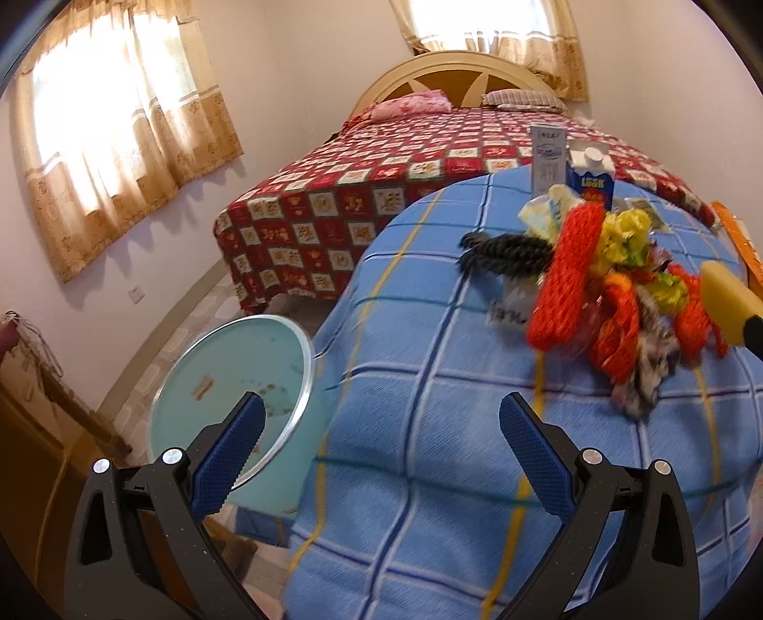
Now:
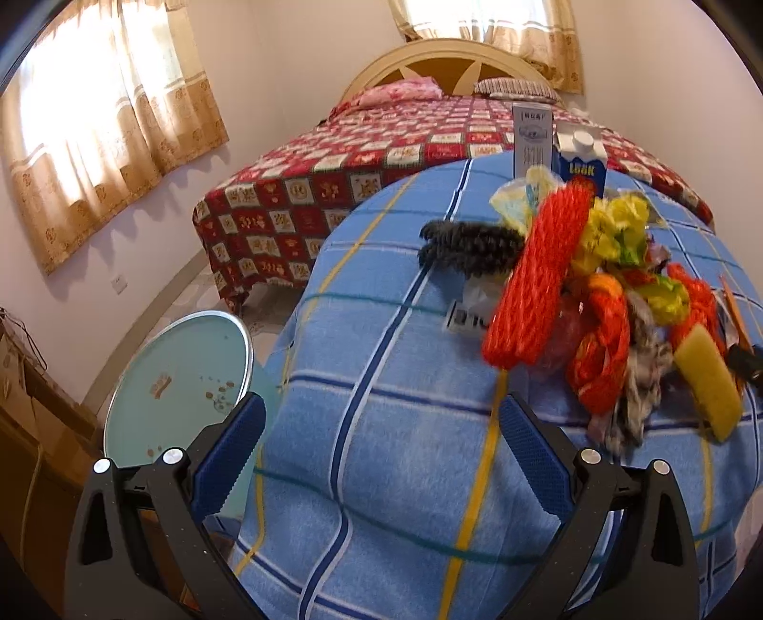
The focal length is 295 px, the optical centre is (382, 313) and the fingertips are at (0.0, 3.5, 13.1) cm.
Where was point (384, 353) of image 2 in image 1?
[441, 344]
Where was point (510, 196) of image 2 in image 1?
[536, 211]
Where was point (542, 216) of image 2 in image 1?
[567, 228]
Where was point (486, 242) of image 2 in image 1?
[526, 250]
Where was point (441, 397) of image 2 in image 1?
[493, 377]
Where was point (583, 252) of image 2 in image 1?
[597, 257]
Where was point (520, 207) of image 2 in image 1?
[545, 220]
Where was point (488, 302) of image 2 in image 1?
[526, 298]
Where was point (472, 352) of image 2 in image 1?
[513, 340]
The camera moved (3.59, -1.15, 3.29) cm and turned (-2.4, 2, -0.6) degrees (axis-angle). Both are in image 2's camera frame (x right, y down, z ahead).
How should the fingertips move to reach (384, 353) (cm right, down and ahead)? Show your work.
Same point in image 1: (441, 344)
Lens distortion: small
Without the rotation = (441, 344) rotated by (2.4, -2, 0.6) degrees = (430, 332)
Disparity in x = 430 - 384 = 46 px
Pixels from centre = 430 - 382 = 48 px
Depth = (focal length * move right - pixels from centre * move ahead) / disparity = (295 * 3.59 - 48 * 3.29) / 46 = (1059.05 - 157.92) / 46 = 901.13 / 46 = 19.6 cm
Right of the camera = (x - centre x) * depth / focal length = (384 - 382) * 19.6 / 295 = 0.1 cm
Down from the camera = (y - centre y) * depth / focal length = (353 - 313) * 19.6 / 295 = 2.7 cm
From the fingertips = (right, down, depth) - fingertips = (0.1, 2.7, 19.6) - (0.0, 3.5, 13.1) = (0.1, -0.8, 6.5) cm
If I closed now, would that point be between the fingertips? no
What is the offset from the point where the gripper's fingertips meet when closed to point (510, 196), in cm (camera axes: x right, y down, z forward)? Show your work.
Same point in image 1: (536, 211)
Lens distortion: too large to triangulate
Depth by eye ≈ 21.3 cm
Right of the camera ≈ 10.7 cm
Down from the camera ≈ -9.6 cm
From the fingertips = (right, down, depth) - fingertips = (10.7, -9.6, 21.3) - (0.0, 3.5, 13.1) = (10.7, -13.1, 8.2) cm
If I closed now, would that point be between the fingertips? no
